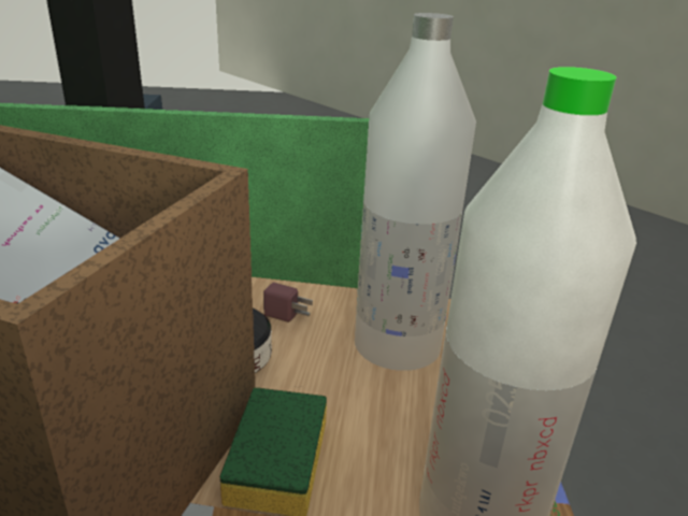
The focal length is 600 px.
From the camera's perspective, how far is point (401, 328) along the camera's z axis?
1.792ft

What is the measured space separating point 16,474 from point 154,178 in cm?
21.1

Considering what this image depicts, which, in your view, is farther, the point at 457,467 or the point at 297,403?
the point at 297,403

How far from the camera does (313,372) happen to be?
56.1 cm

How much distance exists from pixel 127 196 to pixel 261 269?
1.992 feet

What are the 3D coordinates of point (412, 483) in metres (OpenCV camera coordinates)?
(0.052, 0.171, 0.454)

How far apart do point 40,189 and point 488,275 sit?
360 millimetres

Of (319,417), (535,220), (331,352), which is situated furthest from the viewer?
(331,352)

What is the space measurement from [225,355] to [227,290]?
0.051 metres

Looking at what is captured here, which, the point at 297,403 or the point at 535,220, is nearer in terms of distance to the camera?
the point at 535,220

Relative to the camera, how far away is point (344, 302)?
0.669 metres

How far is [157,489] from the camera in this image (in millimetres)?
379

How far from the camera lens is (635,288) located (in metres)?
2.337

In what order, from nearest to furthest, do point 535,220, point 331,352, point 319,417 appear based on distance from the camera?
point 535,220
point 319,417
point 331,352

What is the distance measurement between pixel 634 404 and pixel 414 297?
4.935 ft

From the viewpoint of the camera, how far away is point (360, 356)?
58.6 cm

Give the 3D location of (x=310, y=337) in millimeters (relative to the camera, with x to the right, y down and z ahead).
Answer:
(-35, 81, 610)

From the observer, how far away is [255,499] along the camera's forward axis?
41.8 cm

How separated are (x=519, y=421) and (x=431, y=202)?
0.681ft

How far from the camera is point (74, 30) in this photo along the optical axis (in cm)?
148.2

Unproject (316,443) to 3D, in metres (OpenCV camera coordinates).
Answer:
(-0.021, 0.138, 0.445)

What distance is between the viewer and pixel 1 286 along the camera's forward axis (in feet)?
1.282

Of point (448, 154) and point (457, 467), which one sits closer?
point (457, 467)
